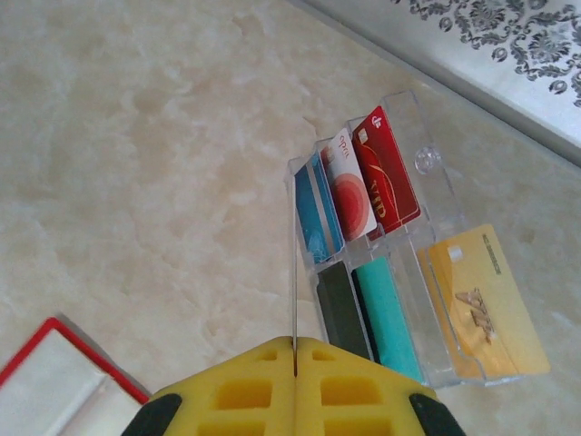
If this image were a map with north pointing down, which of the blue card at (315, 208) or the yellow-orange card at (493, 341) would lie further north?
The yellow-orange card

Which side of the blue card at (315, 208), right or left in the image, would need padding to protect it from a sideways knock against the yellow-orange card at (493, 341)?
Right

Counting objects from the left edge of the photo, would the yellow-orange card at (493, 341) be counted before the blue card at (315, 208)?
No

